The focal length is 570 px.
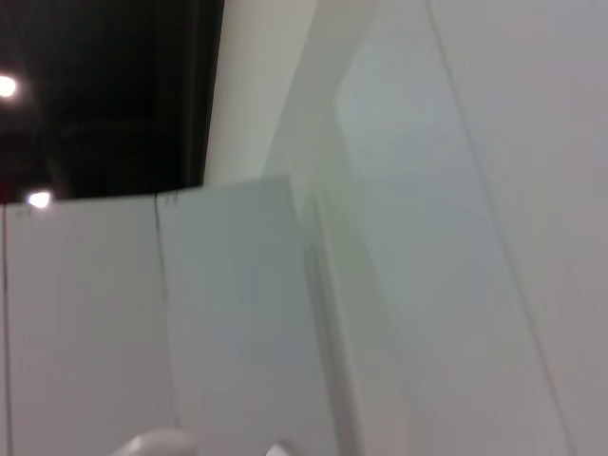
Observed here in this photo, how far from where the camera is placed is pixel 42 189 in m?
4.790

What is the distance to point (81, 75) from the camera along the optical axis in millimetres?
3833

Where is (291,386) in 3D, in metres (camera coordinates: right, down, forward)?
(-0.044, 0.359, 1.324)

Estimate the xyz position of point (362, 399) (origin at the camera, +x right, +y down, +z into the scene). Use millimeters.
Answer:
(106, 347, 1180)

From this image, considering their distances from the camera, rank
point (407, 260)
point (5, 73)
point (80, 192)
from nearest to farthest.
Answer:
point (407, 260)
point (5, 73)
point (80, 192)

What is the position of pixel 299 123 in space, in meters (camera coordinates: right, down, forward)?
(-0.026, -0.260, 1.415)

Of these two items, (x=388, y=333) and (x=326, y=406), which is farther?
(x=326, y=406)

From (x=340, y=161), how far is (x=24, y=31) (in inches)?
121.26

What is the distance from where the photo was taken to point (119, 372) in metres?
1.340

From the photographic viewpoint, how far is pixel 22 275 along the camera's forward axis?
1.370 m

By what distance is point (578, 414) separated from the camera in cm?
57.6

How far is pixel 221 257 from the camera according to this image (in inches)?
56.04

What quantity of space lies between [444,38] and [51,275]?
1.076 metres

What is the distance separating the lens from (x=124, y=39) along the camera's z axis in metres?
3.528

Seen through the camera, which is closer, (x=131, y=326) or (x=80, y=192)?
(x=131, y=326)

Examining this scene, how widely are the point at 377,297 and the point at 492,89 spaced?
19.14 inches

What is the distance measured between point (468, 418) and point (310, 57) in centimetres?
85.0

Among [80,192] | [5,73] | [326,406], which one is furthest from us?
[80,192]

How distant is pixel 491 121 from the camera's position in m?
0.661

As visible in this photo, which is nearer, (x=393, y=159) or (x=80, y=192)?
(x=393, y=159)

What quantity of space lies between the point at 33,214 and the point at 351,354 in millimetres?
850

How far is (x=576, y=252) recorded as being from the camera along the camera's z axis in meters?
0.555

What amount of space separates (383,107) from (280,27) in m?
0.658
